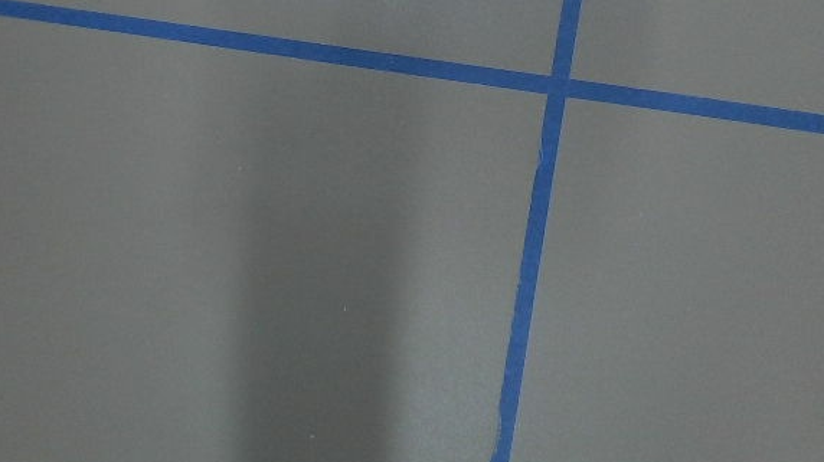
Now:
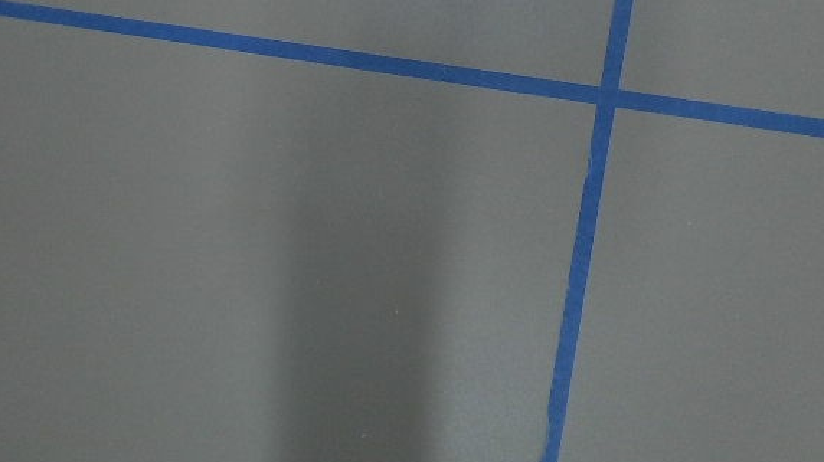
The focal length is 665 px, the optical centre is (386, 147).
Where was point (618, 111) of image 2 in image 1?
[569, 101]
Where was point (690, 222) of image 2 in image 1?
[642, 213]
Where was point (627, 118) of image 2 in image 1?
[578, 108]
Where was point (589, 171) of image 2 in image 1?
[540, 163]
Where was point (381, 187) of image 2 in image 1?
[327, 181]
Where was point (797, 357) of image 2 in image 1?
[748, 348]
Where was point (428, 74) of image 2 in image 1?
[375, 63]
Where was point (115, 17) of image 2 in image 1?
[47, 6]
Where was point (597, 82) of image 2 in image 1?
[547, 71]
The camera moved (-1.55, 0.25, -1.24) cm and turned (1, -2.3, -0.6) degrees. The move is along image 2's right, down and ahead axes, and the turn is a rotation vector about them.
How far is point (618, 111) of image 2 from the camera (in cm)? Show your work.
Match in image 1: (569, 101)
Lens distortion: small
With the camera's turn undone = (569, 101) rotated by (-1, 2.3, 0.6) degrees = (598, 114)
Shift in x = 598 - 618 = -20 px
Pixels from centre = 598 - 386 = 212 px
Depth = (focal length × move right - pixels from centre × move ahead) / shift = (665 × (-1.55) - 212 × (-1.24)) / (-20) = (-1030.75 - (-262.88)) / (-20) = -767.87 / (-20) = 38.4 cm
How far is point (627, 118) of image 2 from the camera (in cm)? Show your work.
Match in image 1: (578, 108)
Lens distortion: small
With the camera's turn undone = (578, 108) rotated by (-1, 2.3, 0.6) degrees = (607, 121)
Shift in x = 607 - 627 = -20 px
Pixels from centre = 607 - 386 = 221 px
Depth = (focal length × move right - pixels from centre × move ahead) / shift = (665 × (-1.55) - 221 × (-1.24)) / (-20) = (-1030.75 - (-274.04)) / (-20) = -756.71 / (-20) = 37.8 cm
